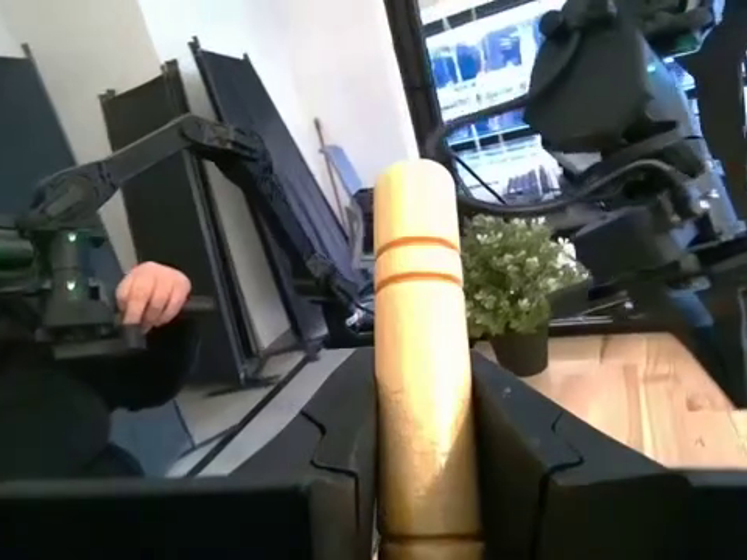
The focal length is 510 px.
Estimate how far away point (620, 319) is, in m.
0.709
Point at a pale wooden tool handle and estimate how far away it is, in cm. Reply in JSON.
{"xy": [417, 311], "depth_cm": 9.2}
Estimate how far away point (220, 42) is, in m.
2.954
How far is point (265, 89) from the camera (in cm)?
310.8
